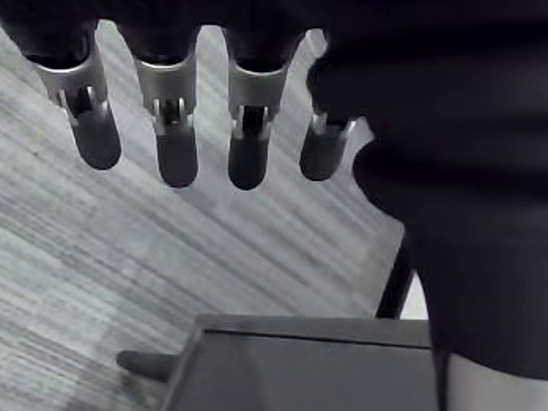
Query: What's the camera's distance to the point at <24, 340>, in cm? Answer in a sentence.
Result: The point at <24, 340> has a depth from the camera of 55.3 cm.
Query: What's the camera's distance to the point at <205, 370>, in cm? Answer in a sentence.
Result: Looking through the camera, the point at <205, 370> is about 38.1 cm away.
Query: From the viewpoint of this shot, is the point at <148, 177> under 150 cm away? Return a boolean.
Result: True
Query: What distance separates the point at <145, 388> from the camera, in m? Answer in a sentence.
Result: From the viewpoint of this photo, the point at <145, 388> is 0.633 m away.
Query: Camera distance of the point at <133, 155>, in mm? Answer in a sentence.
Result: In this image, the depth of the point at <133, 155> is roughly 656 mm.
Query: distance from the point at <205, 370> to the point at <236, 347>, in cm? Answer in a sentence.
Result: The point at <236, 347> lies at a distance from the point at <205, 370> of about 4.2 cm.
